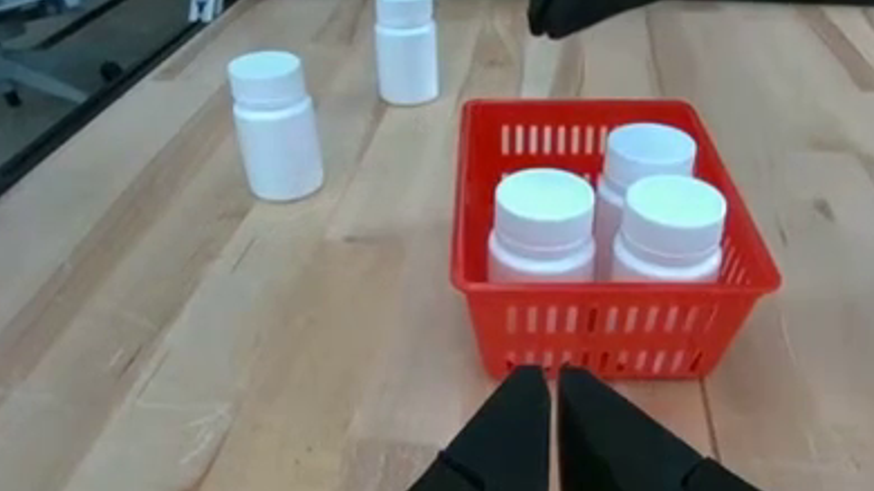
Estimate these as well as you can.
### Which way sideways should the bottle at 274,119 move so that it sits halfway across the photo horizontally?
right

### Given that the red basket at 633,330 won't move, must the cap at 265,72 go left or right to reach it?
right

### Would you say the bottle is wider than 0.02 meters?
yes

